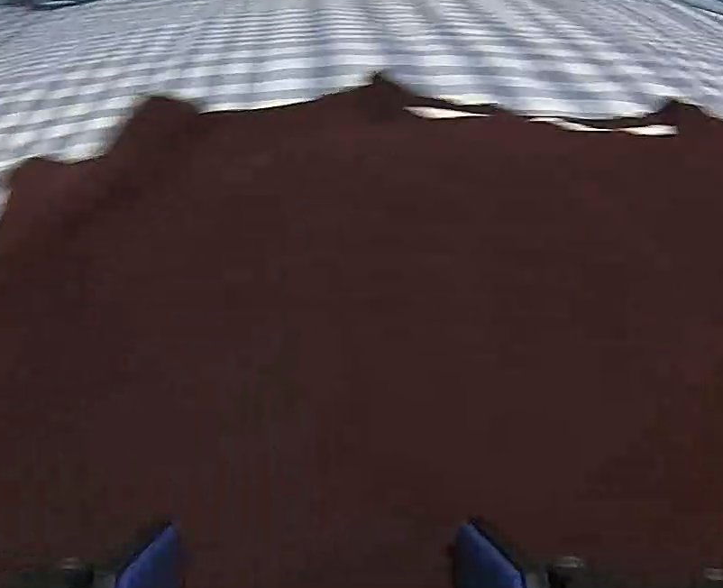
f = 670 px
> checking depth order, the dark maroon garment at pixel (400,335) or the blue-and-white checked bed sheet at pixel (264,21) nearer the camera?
the dark maroon garment
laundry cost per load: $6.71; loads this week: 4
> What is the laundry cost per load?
$6.71
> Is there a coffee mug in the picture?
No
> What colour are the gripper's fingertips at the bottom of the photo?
The gripper's fingertips are blue.
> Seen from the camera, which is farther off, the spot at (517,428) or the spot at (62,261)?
the spot at (62,261)
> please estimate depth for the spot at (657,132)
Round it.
about 15 inches
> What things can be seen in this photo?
Dark cloth, checked fabric, gripper fingertips
